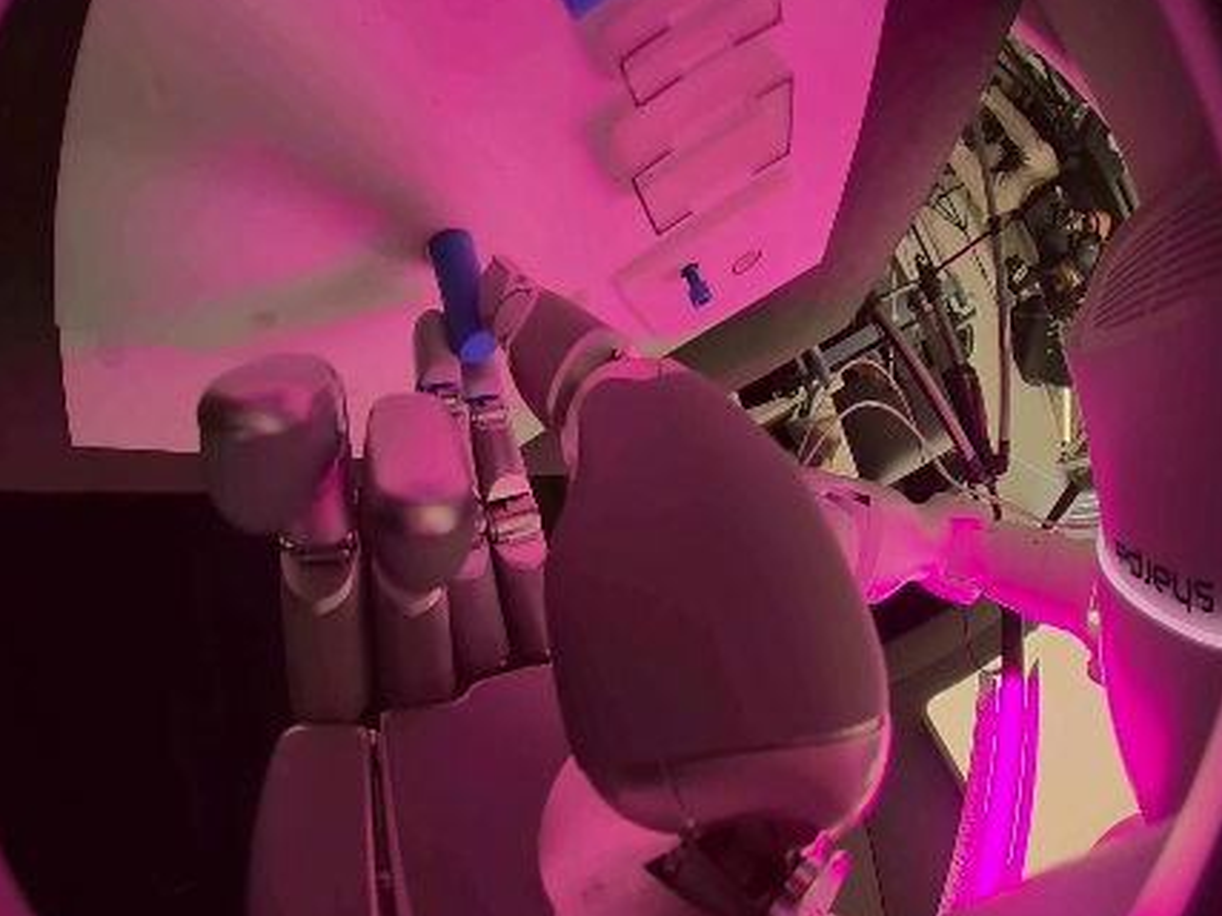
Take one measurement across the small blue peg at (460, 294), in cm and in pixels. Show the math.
Actual size ≈ 4.5 cm
Endpoints: (446, 230), (477, 363)
Size in pixels = sqrt((477 - 446)^2 + (363 - 230)^2) = 137 px
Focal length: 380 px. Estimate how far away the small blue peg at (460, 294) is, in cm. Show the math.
Depth = focal length * actual size / size in pixels = 380 * 4.5 / 137 = 12.5 cm
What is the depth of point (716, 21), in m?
0.08
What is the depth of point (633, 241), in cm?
19.0
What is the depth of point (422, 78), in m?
0.08
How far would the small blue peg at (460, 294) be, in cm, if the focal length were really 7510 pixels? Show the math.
Depth = focal length * actual size / size in pixels = 7510 * 4.5 / 137 = 246.7 cm
